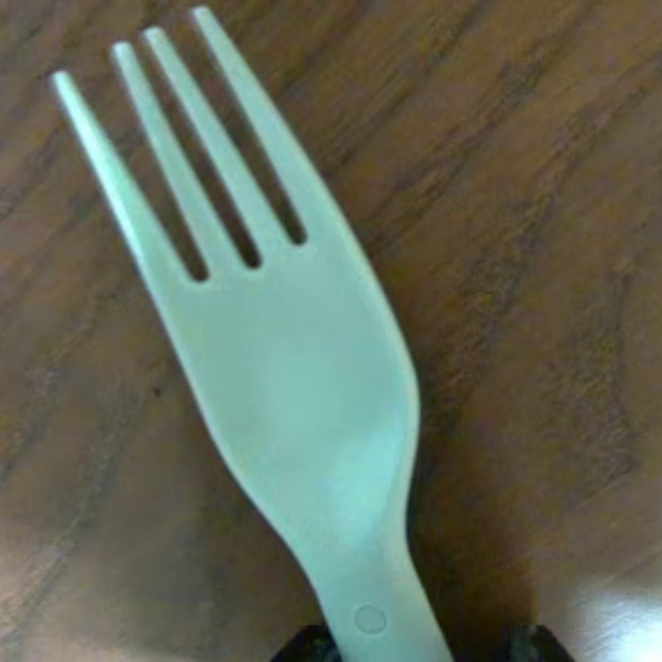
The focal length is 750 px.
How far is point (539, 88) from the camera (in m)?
0.082
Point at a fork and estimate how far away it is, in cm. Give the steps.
Position in the image: (281, 329)
Endpoints: (219, 449), (410, 363)
Apparent size = sqrt((410 - 219)^2 + (449 - 363)^2) = 209 px
Physical size: about 2.5 cm
Depth = focal length * physical size / apparent size = 750 * 2.5 / 209 = 9.0 cm
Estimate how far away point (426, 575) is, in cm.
9.6
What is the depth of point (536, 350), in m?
0.088
